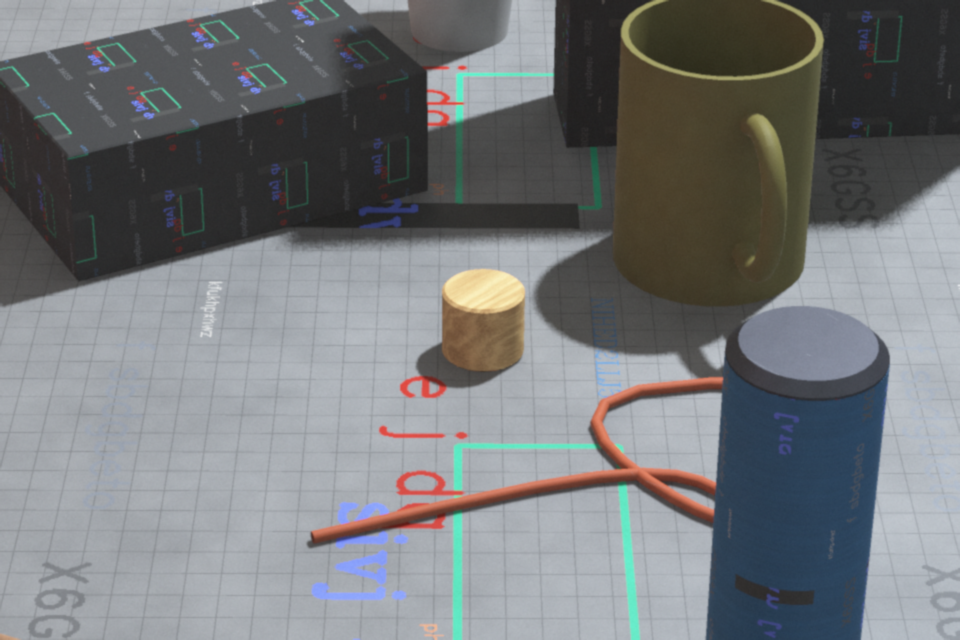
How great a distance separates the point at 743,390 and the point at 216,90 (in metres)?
0.392

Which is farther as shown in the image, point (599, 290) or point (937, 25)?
point (937, 25)

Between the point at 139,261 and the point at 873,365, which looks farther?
the point at 139,261

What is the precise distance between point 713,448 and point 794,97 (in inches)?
6.07

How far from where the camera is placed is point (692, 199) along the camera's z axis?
110.6cm

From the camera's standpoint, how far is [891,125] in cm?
125.9

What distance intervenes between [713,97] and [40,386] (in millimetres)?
296

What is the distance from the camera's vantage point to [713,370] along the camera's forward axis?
1089 mm

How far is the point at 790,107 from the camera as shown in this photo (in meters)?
1.092

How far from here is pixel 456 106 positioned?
4.220ft

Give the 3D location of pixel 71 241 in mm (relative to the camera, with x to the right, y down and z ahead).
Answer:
(-174, -34, 1138)

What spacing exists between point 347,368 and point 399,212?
5.13 inches

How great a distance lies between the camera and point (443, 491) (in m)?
1.016

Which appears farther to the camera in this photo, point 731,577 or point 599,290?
point 599,290

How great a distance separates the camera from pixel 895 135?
126.2 cm

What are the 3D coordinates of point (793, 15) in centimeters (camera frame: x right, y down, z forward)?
(13.3, -12.9, 113.0)

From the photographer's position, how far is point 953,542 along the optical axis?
991 millimetres
